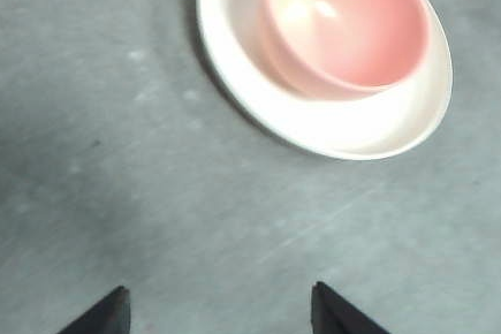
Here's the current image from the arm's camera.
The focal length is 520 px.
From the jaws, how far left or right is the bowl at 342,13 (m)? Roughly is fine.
0.09 metres to the right, more or less.
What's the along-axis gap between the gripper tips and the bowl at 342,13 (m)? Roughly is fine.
Roughly 0.32 metres.
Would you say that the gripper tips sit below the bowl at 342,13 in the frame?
Yes.
